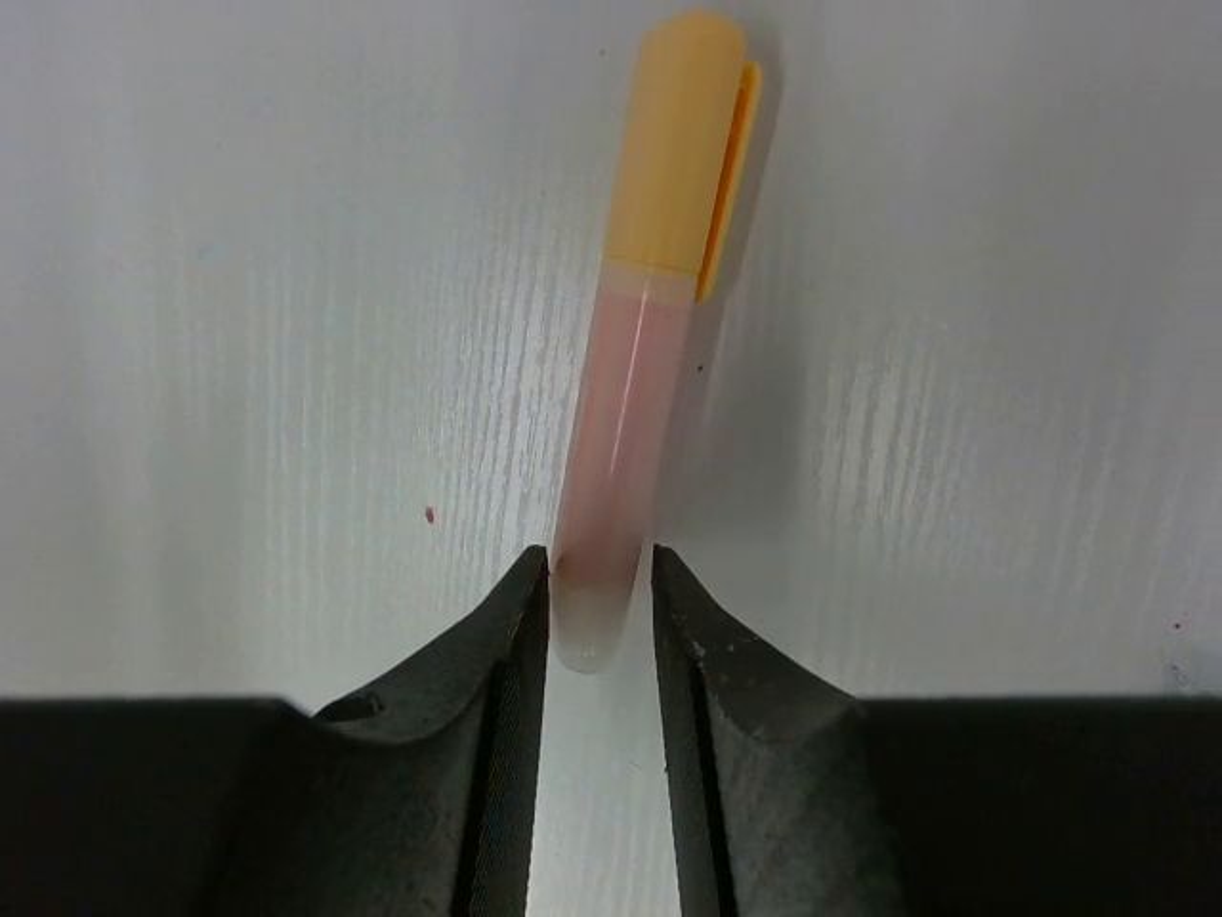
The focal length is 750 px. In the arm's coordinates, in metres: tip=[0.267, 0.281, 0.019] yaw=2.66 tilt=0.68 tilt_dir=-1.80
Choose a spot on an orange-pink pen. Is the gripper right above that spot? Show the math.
Orange-pink pen: at (694, 81)
Going straight down, the gripper lands at: (597, 564)
Gap right in the picture ≈ 0.018 m
Gap up in the picture ≈ 0.087 m
Picture right, in the arm's axes = (cos(yaw), sin(yaw)) = (cos(2.66), sin(2.66)) = (-0.886, 0.463)
Picture up, in the arm's axes = (-sin(yaw), cos(yaw)) = (-0.463, -0.886)
Move = gap right * picture right + gap up * picture up = 0.018 * (-0.886, 0.463) + 0.087 * (-0.463, -0.886) = (-0.056, -0.069) m
Goal = tip + move = (0.267, 0.281) + (-0.056, -0.069) = (0.211, 0.212) m
Distance to move = sqrt((-0.056)^2 + (-0.069)^2) = 0.089 m
Lined up (within 0.02 m)? 0.089 >= 0.02, so no
